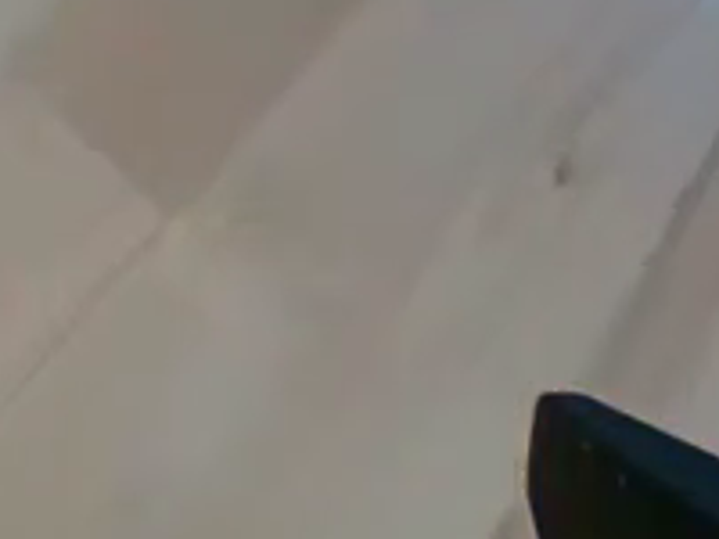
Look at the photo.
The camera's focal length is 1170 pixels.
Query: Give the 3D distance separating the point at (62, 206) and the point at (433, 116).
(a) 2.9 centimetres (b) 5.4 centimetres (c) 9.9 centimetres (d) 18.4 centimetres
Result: c
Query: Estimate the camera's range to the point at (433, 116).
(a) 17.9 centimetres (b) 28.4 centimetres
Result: b
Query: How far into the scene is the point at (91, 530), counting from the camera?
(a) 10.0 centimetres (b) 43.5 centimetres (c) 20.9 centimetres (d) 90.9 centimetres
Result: c
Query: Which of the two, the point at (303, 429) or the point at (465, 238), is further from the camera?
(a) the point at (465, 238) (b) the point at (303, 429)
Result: a
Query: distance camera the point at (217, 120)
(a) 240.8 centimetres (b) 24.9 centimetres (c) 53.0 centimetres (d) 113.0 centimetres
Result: b
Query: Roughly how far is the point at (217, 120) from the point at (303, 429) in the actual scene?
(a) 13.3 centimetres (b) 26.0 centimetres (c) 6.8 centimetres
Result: c
